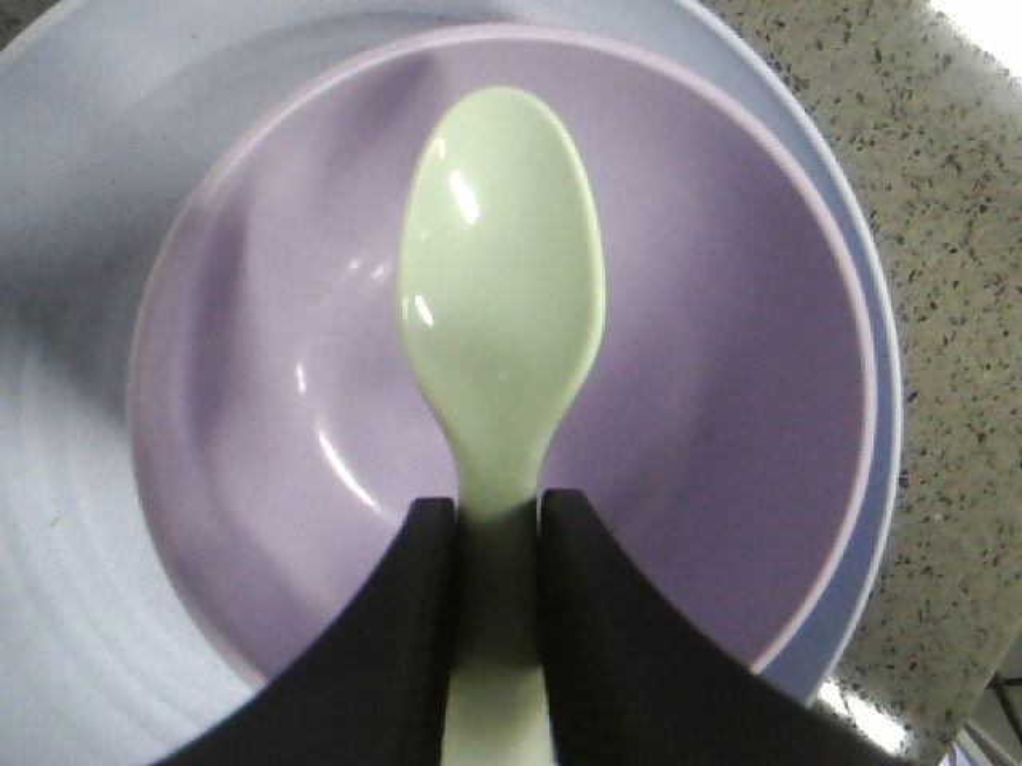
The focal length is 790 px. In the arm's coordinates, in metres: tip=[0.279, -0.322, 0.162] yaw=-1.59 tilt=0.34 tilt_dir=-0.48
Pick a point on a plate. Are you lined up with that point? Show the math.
Plate: at (115, 679)
Where the gripper would land: (497, 546)
Gap right in the image ~ -0.073 m
Gap up in the image ~ -0.048 m
Image right, in the arm's axes = (cos(yaw), sin(yaw)) = (cos(-1.59), sin(-1.59)) = (-0.019, -1.000)
Image up, in the arm's axes = (-sin(yaw), cos(yaw)) = (1.000, -0.019)
Move = gap right * image right + gap up * image up = -0.073 * (-0.019, -1.000) + (-0.048) * (1.000, -0.019) = (-0.047, 0.074) m
Target = tip + move = (0.279, -0.322) + (-0.047, 0.074) = (0.232, -0.248) m
Length of the move = sqrt((-0.047)**2 + 0.074**2) = 0.088 m
Lined up (within 0.02 m)? 0.088 >= 0.02, so no
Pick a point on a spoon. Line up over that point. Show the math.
Spoon: at (502, 256)
Where the gripper would land: (497, 546)
Gap right in the image ~ 0.002 m
Gap up in the image ~ 0.044 m
Image right, in the arm's axes = (cos(yaw), sin(yaw)) = (cos(-1.59), sin(-1.59)) = (-0.019, -1.000)
Image up, in the arm's axes = (-sin(yaw), cos(yaw)) = (1.000, -0.019)
Move = gap right * image right + gap up * image up = 0.002 * (-0.019, -1.000) + 0.044 * (1.000, -0.019) = (0.044, -0.003) m
Target = tip + move = (0.279, -0.322) + (0.044, -0.003) = (0.323, -0.325) m
Length of the move = sqrt(0.044**2 + (-0.003)**2) = 0.044 m
Lined up already (within 0.02 m)? 0.044 >= 0.02, so no
